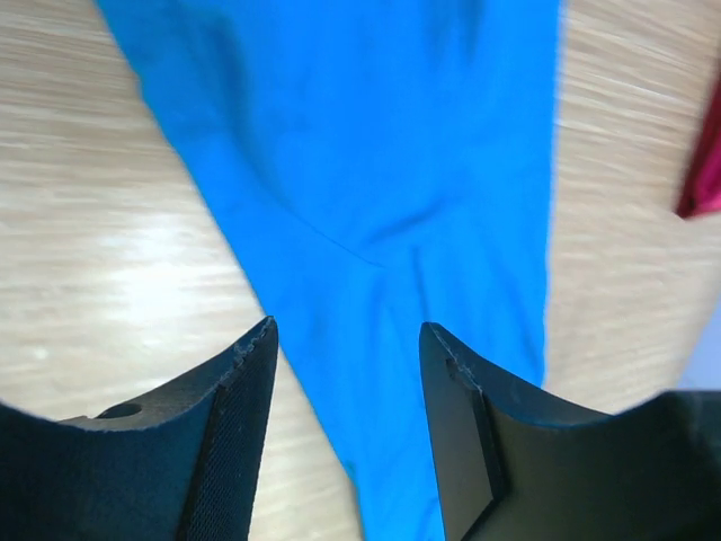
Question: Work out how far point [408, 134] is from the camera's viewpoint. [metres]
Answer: 0.261

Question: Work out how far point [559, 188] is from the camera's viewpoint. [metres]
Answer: 0.354

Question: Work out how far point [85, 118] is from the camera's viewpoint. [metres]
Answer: 0.188

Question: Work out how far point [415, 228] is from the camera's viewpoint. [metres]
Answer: 0.293

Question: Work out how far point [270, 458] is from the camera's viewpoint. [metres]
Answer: 0.318

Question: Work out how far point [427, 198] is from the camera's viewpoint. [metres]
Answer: 0.288

